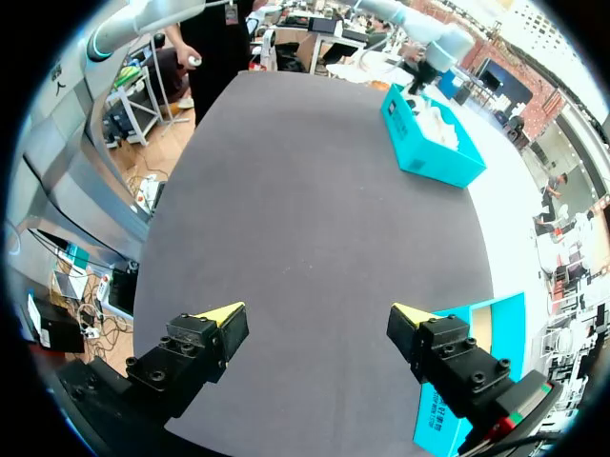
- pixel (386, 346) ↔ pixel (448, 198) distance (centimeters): 49.0
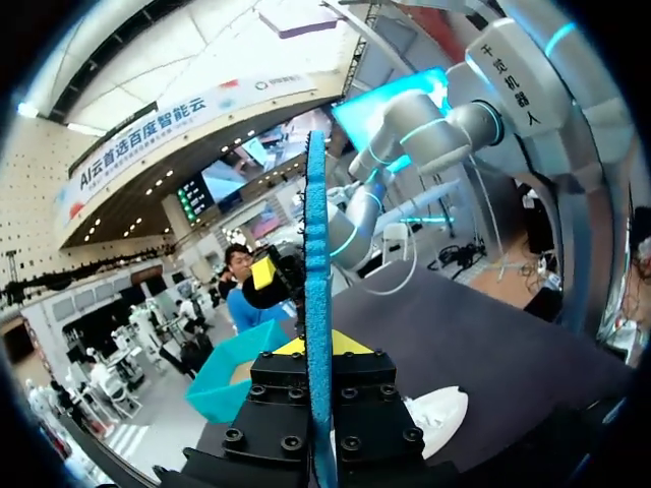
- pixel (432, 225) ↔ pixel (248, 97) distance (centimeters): 554.9
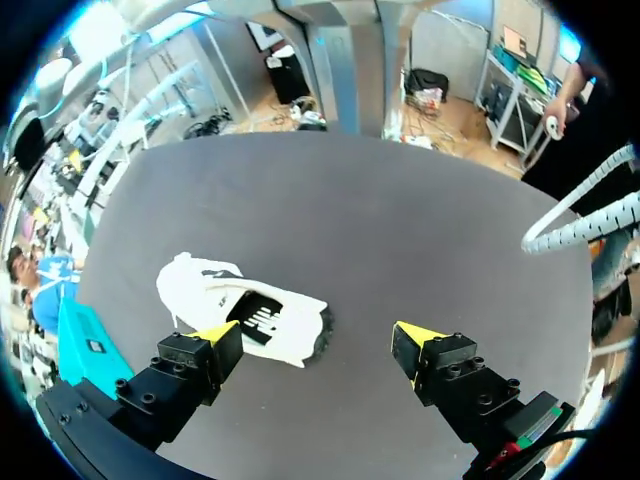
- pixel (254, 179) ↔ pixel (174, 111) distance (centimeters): 389.4
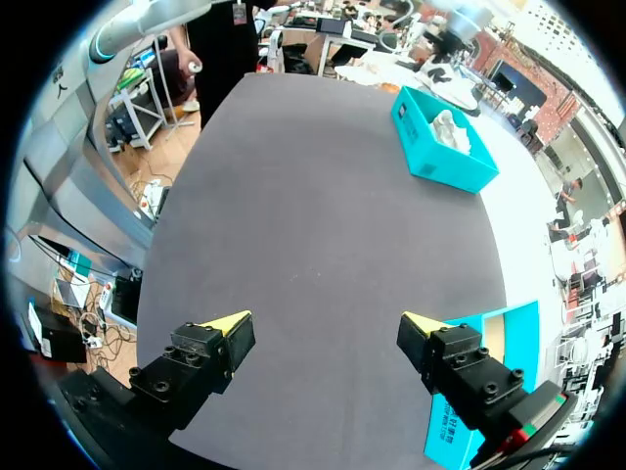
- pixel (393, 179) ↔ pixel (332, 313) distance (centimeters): 38.2
